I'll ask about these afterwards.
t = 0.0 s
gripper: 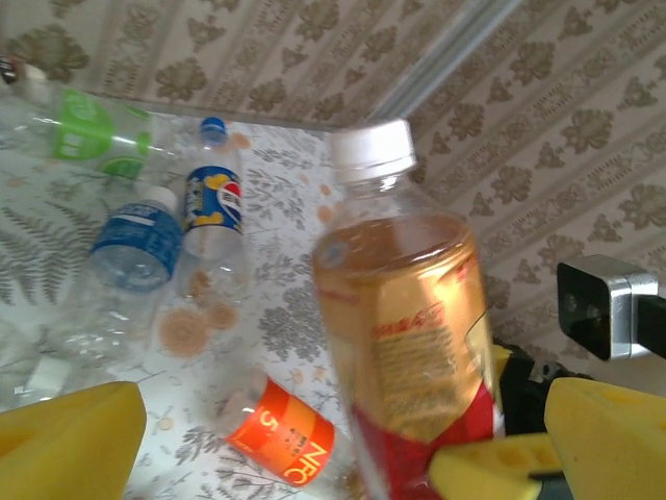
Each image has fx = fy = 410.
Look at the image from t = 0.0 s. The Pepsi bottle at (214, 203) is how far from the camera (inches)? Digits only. 15.1
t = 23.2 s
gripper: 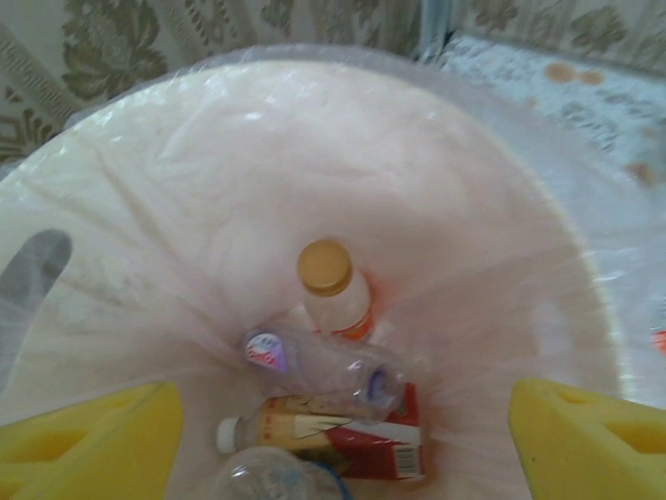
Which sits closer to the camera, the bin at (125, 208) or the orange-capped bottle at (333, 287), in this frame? bin
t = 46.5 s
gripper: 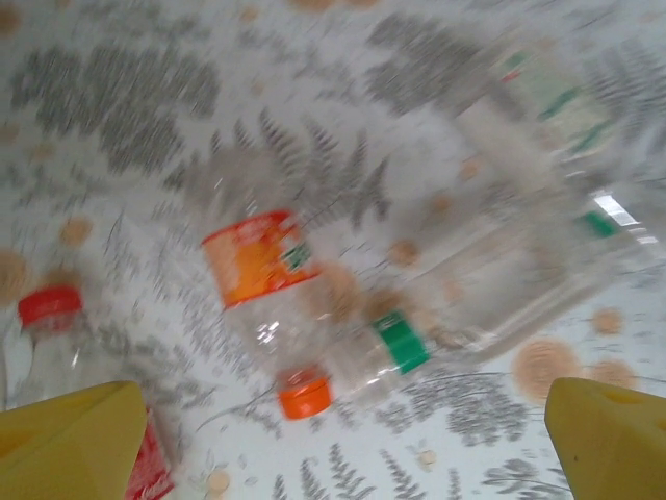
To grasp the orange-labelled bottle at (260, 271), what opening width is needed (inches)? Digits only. 2.2
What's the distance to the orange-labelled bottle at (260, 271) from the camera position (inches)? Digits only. 8.4
